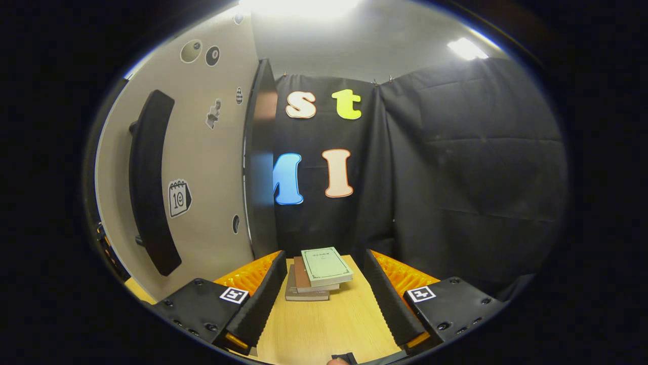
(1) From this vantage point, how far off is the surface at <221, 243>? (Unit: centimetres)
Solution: Around 21 cm.
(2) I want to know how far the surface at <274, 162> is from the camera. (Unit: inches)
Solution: Around 29 in.
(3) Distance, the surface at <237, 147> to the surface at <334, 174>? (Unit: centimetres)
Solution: Around 60 cm.
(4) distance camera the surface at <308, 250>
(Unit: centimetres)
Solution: Around 68 cm.
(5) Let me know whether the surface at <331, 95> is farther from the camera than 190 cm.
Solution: No.
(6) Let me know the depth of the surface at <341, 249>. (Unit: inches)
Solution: Around 34 in.
